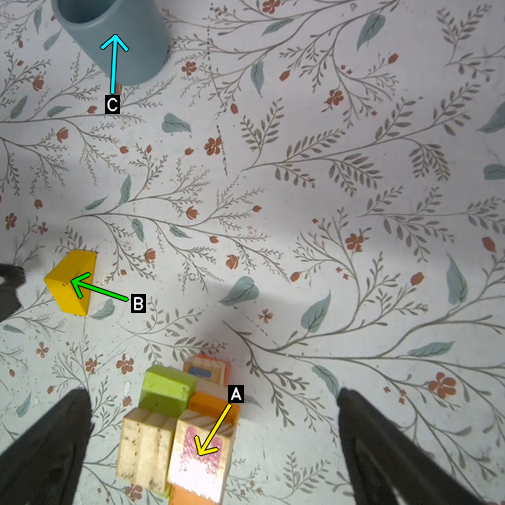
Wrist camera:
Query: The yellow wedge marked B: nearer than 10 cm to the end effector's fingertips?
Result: nope
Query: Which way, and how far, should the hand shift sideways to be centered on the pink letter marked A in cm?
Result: left: 0.6 cm
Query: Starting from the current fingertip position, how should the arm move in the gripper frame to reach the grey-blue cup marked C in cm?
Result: left: 7.7 cm, up: 12.7 cm, forward: 21.3 cm
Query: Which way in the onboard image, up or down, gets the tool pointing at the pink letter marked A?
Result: down
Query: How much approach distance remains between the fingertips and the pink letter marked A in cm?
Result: 2.2 cm
